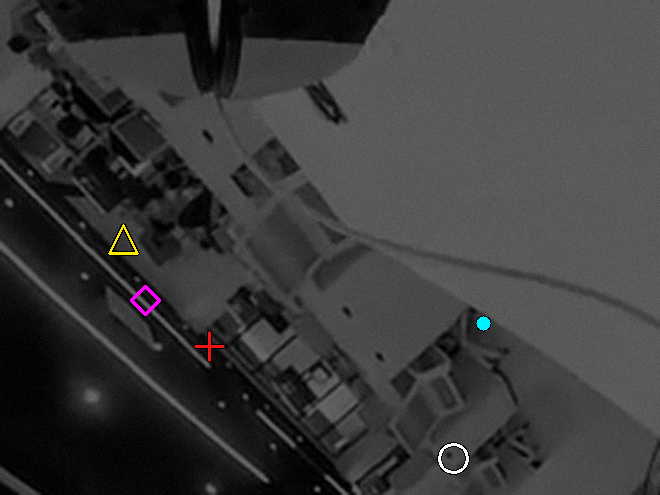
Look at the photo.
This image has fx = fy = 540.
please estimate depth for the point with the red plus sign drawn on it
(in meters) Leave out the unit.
4.85
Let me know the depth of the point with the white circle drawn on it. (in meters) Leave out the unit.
3.49
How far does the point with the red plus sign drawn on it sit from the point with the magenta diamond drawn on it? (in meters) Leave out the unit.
0.74
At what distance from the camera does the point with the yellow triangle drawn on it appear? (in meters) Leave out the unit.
4.61
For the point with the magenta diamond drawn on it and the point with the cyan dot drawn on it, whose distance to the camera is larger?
point with the magenta diamond drawn on it
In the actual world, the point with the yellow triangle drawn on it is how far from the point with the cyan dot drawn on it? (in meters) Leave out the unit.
3.20
